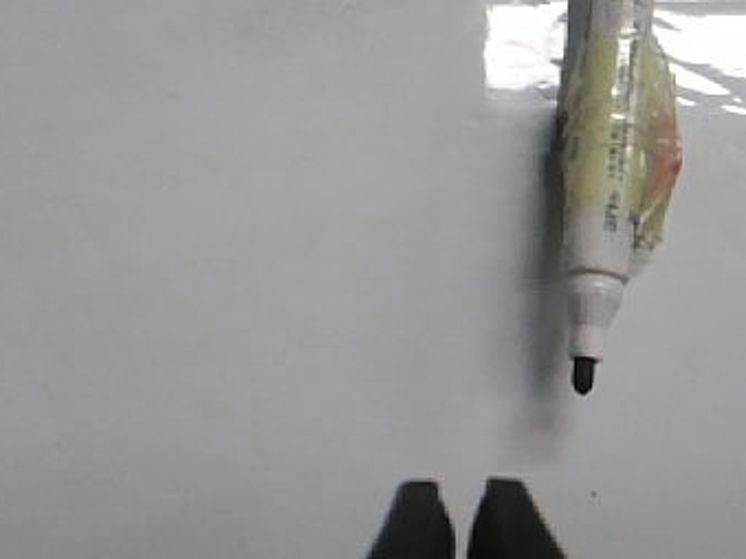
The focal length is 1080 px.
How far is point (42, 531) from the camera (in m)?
0.248
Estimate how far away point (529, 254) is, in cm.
27.0
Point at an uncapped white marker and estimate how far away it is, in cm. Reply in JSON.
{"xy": [615, 122], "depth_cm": 24.9}
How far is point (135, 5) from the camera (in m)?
0.286
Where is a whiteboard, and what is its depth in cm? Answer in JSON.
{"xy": [91, 207], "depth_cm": 27.0}
